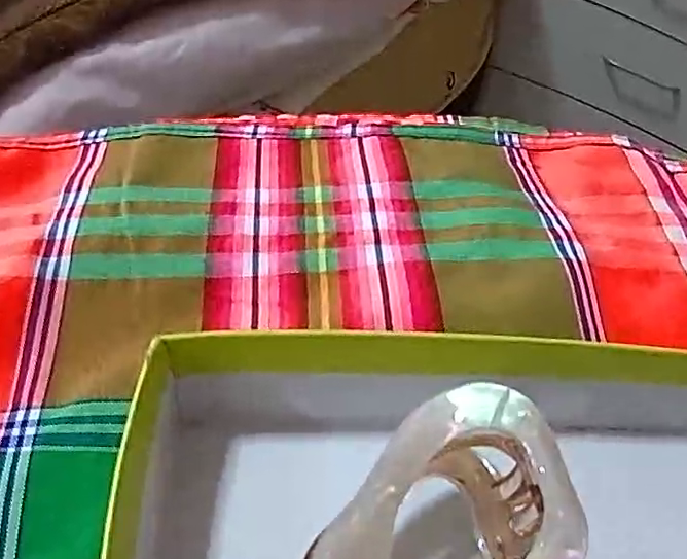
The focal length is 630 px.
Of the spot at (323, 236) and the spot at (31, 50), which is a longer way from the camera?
The spot at (31, 50).
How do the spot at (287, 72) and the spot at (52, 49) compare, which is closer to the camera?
The spot at (52, 49).
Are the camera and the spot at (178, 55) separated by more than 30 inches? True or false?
False.
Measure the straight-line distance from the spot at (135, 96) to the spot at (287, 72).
5.1 inches.
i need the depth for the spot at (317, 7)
17.9 inches.
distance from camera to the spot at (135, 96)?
14.1 inches.
